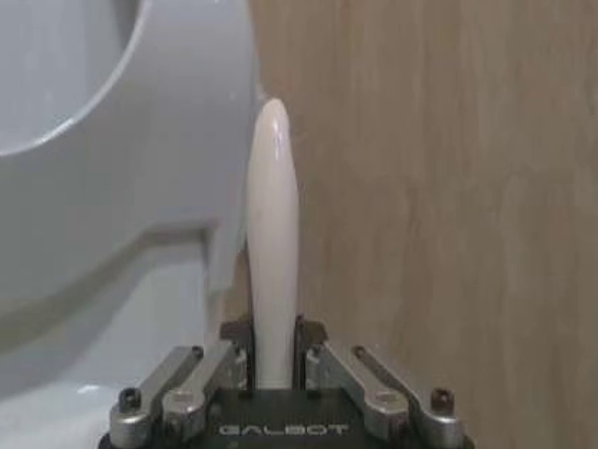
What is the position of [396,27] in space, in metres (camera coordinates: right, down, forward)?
(0.118, -0.183, 0.579)

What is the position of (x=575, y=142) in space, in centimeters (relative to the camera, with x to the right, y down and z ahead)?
(25.8, -5.8, 46.0)

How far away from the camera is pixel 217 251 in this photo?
1.130ft

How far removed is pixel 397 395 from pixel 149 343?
22.6cm

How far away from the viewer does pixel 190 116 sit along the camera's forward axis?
0.302 m

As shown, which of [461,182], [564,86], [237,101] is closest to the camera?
[237,101]

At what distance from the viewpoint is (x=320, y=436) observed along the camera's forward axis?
0.122 meters

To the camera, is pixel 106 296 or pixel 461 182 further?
pixel 461 182

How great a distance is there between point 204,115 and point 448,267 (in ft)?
1.109

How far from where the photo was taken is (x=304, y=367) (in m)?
0.171

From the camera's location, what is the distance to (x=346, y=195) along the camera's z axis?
2.059 ft

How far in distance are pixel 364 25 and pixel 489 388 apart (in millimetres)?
356

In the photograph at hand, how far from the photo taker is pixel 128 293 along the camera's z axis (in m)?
0.304

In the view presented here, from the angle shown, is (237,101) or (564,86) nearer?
(237,101)

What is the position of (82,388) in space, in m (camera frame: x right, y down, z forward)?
(-0.138, 0.078, 0.286)

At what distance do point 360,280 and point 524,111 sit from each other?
0.240m

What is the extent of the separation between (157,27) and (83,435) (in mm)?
190

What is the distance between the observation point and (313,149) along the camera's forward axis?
662mm

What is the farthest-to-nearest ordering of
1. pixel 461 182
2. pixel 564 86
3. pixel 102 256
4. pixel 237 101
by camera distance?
1. pixel 461 182
2. pixel 564 86
3. pixel 237 101
4. pixel 102 256

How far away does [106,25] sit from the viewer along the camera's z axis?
31.4 centimetres

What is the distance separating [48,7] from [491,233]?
17.51 inches

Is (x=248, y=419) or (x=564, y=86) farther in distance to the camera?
(x=564, y=86)

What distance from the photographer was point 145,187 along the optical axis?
29.0cm
